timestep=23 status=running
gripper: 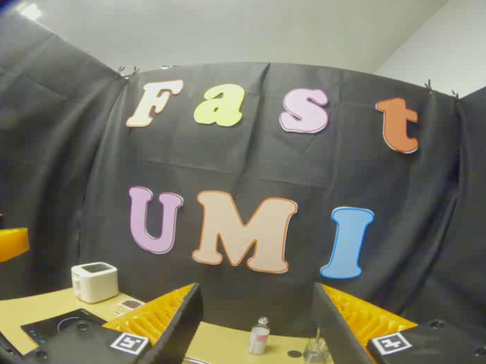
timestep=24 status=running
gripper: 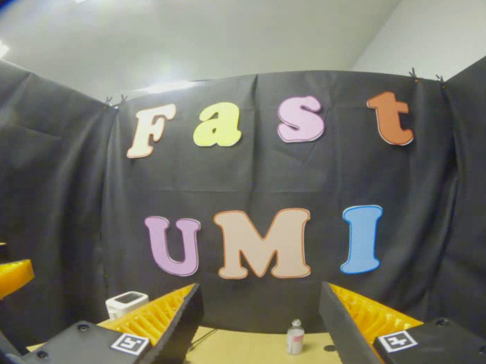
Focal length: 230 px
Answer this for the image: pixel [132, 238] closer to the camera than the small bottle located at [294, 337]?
No.

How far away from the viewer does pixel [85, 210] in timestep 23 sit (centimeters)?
91.1 cm, roughly.

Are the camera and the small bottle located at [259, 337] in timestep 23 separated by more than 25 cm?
Yes.

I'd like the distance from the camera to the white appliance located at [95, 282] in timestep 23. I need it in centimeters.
It's about 66.5 cm away.

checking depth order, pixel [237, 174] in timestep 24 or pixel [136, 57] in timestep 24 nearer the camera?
Pixel [237, 174] in timestep 24, I think.

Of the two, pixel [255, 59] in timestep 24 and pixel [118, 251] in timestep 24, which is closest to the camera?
Closer: pixel [118, 251] in timestep 24

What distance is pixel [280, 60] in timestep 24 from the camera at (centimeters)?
It's roughly 176.0 cm from the lens.

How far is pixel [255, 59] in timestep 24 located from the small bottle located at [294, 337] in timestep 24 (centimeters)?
It comes to 220.6 cm.

